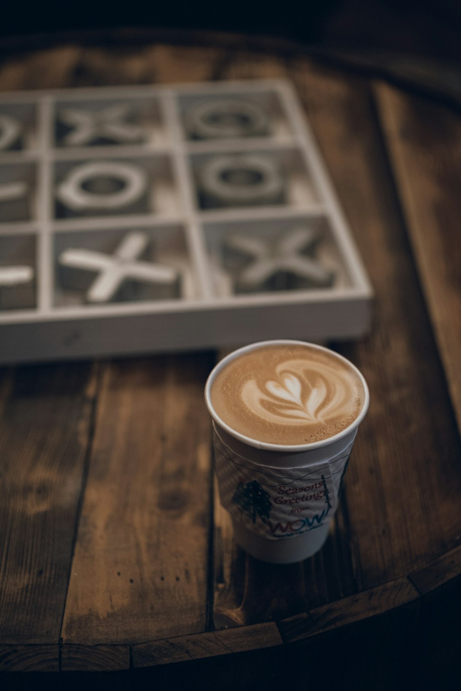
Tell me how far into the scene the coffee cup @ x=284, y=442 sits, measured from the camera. 443 mm
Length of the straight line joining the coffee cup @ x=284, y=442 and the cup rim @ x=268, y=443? 14 mm
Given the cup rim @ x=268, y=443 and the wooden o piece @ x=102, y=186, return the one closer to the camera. the cup rim
